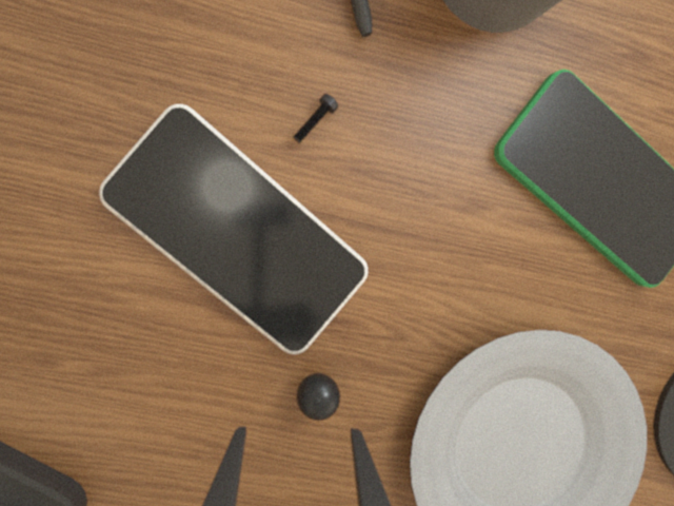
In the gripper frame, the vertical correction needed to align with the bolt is 3.2 inches up.
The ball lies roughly 3.2 inches from the fingertips.
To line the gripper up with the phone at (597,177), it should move 7.2 inches to the right and 1.7 inches up.
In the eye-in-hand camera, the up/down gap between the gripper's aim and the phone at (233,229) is 1.0 inches up.
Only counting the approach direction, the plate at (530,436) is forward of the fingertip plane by 2.9 inches.
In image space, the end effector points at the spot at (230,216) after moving up.
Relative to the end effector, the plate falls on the right.
